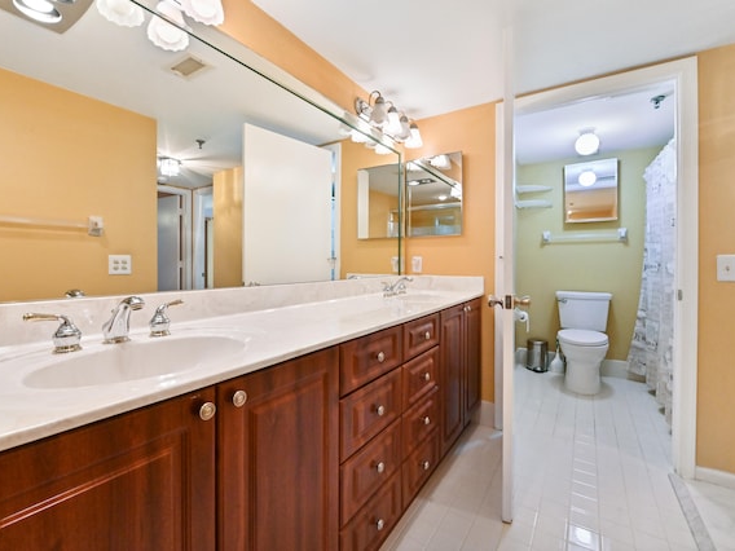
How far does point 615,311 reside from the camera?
9.98 ft

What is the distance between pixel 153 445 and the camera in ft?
1.77

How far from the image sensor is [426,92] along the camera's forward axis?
6.81 feet

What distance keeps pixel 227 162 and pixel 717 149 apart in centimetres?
230

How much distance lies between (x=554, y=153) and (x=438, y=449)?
283 centimetres

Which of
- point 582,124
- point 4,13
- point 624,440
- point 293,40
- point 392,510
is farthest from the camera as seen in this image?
point 582,124

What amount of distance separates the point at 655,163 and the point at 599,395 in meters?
1.83

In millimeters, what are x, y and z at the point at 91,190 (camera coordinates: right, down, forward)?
(-809, -248, 925)

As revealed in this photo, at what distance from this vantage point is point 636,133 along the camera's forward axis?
8.74 ft

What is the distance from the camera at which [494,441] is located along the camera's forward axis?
6.55 feet

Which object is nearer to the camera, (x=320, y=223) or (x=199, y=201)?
(x=199, y=201)

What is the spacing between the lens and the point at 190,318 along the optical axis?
1.12m

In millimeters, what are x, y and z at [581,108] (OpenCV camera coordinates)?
(1447, -1139, 2268)

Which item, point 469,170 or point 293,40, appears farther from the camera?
point 469,170

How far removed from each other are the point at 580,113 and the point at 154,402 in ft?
9.56

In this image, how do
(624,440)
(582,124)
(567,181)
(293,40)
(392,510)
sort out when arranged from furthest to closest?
1. (567,181)
2. (582,124)
3. (624,440)
4. (293,40)
5. (392,510)

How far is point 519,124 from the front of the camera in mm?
2522

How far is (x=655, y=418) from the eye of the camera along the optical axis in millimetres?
2262

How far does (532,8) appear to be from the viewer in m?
1.43

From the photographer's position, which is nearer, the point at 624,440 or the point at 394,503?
the point at 394,503

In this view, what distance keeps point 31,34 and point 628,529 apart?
8.46 feet

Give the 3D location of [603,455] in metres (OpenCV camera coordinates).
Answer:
(1.29, 0.99, 1.84)

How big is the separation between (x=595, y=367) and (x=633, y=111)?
6.19 feet
